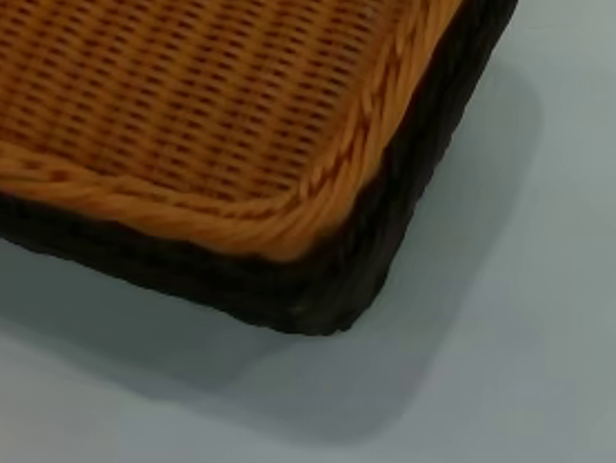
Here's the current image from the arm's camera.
Tell me: pixel (532, 54) or the black basket located at (359, 266), which is nearer the camera? the black basket located at (359, 266)
Estimate the camera's range to pixel (87, 58). approx. 569mm
Can you measure pixel (87, 58) to the black basket located at (359, 266)? approx. 182mm
Need the farther of pixel (548, 67) and pixel (205, 205) from the camera. pixel (548, 67)
How far does pixel (30, 357) lie from the point of view of this shot? approx. 552mm
